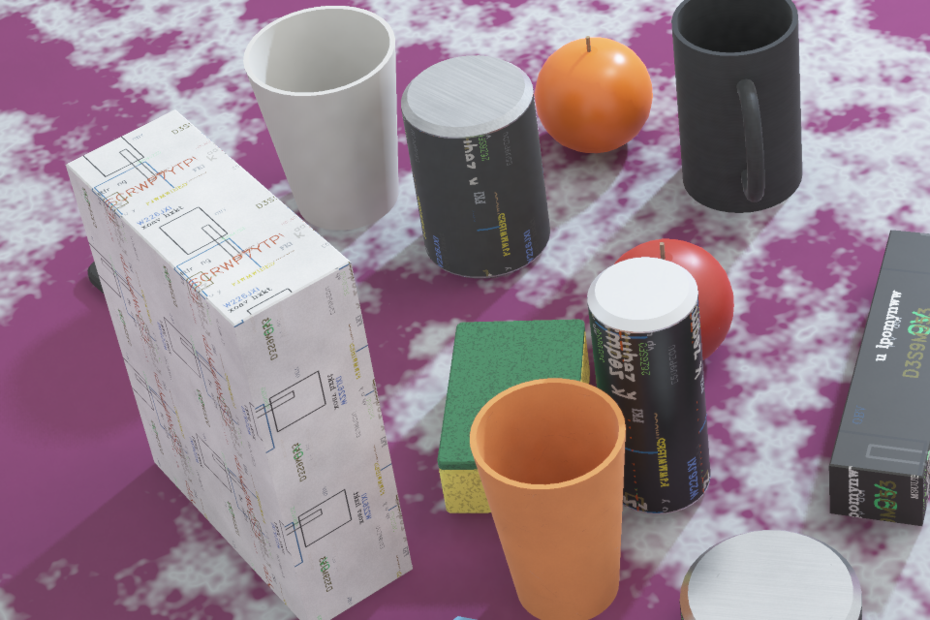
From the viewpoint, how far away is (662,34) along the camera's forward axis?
1477 millimetres

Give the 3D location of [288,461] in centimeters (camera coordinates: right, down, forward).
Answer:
(-8.2, 7.0, 106.3)

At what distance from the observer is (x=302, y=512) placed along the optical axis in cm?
108.7

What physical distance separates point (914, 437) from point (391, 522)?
0.859 feet

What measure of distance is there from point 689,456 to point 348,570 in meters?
0.18

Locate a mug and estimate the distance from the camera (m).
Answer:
(738, 102), 1.282 m

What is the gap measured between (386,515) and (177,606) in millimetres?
122

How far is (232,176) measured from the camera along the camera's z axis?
1.08m

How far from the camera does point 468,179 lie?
4.152ft

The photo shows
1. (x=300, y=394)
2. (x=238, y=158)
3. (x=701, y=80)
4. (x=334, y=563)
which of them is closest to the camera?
(x=300, y=394)

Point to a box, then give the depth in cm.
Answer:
(246,363), 101.5 cm

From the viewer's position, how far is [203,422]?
1.11 m

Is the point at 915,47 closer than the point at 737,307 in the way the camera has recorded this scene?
No

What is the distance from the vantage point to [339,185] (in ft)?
4.39

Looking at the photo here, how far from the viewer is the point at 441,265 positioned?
52.06 inches

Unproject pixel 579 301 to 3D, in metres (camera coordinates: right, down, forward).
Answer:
(0.065, -0.005, 1.294)

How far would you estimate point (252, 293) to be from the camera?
1013mm

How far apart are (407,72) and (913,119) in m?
0.33

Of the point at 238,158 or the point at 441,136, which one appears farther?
the point at 238,158
